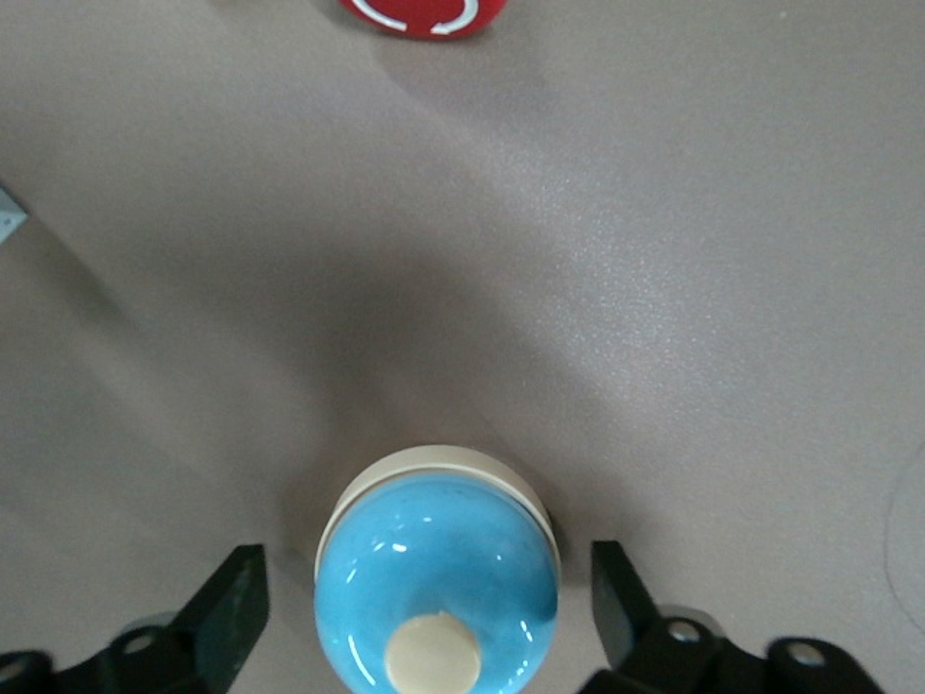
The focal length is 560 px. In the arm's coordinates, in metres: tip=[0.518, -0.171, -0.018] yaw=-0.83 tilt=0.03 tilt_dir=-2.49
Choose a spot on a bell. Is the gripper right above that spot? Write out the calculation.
Bell: at (438, 579)
Going straight down, the gripper lands at: (428, 552)
Offset right in the picture ≈ 0.005 m
Offset up in the picture ≈ 0.020 m (measured in the arm's xy plane; from this camera angle, the point appears below the landing spot)
Picture right, in the arm's axes = (cos(yaw), sin(yaw)) = (cos(-0.83), sin(-0.83)) = (0.675, -0.738)
Picture up, in the arm's axes = (-sin(yaw), cos(yaw)) = (0.738, 0.675)
Move = offset right · picture right + offset up · picture up = 0.005 · (0.675, -0.738) + 0.020 · (0.738, 0.675) = (0.018, 0.010) m
Target = tip + move = (0.518, -0.171) + (0.018, 0.010) = (0.536, -0.161) m
Distance to move = √(0.018² + 0.010²) = 0.021 m
Lined up (within 0.02 m)? 0.021 ≥ 0.02, so no
